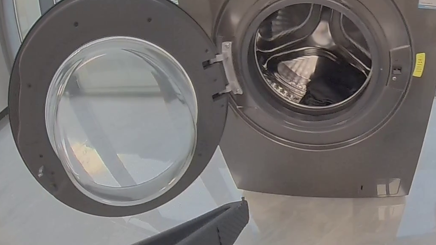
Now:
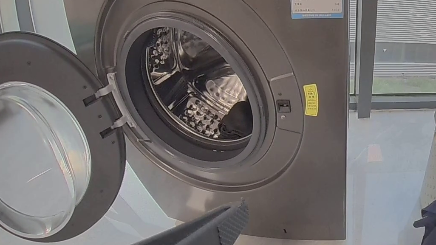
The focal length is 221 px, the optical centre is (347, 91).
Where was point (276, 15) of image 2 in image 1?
[406, 4]
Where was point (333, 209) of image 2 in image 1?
[409, 161]
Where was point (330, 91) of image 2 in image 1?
[433, 60]
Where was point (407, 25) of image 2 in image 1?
out of view
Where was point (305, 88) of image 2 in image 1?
[417, 55]
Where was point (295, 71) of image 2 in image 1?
[412, 43]
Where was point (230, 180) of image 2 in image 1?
[326, 139]
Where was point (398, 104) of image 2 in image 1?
hidden
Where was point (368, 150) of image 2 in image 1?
hidden
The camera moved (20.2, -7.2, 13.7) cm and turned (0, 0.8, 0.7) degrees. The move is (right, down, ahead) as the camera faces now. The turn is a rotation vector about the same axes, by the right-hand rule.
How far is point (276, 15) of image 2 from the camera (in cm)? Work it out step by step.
In image 1: (406, 4)
Lens distortion: too large to triangulate
Depth ≈ 27.1 cm
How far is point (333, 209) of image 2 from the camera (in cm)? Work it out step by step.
In image 1: (409, 161)
Lens distortion: too large to triangulate
Depth ≈ 47.1 cm
